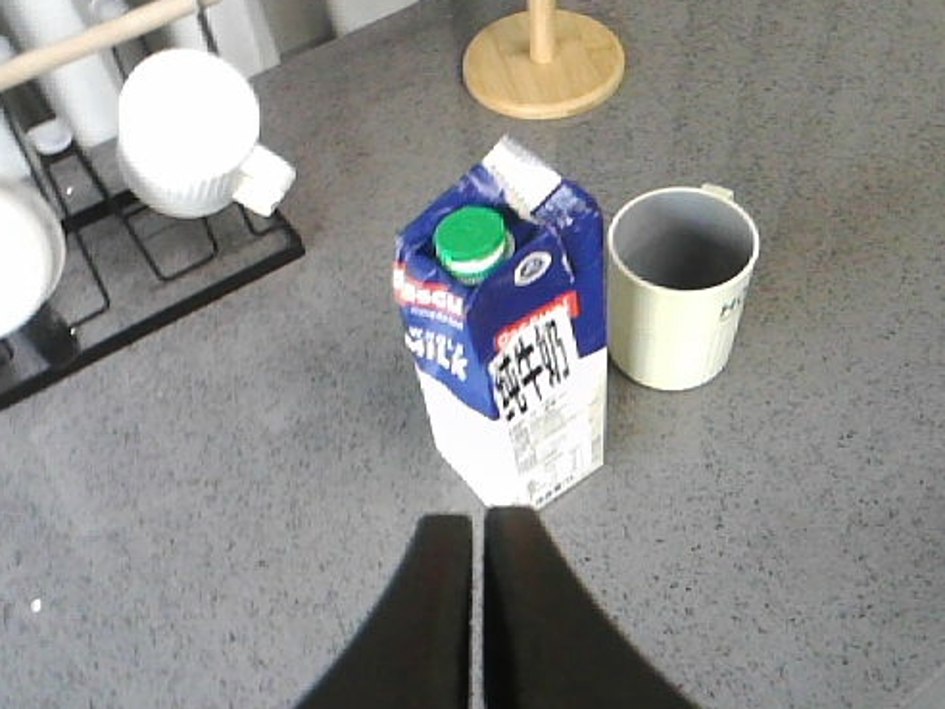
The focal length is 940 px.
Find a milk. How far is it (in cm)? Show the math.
Location: (506, 354)
Opposite edges: (403, 326), (608, 321)
Apparent size = sqrt((608 - 403)**2 + (326 - 321)**2) = 205 px
Physical size ~ 9.8 cm
Depth = focal length * physical size / apparent size = 940 * 9.8 / 205 = 44.9 cm
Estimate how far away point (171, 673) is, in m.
0.489
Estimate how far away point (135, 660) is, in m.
0.495
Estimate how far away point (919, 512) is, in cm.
51.9
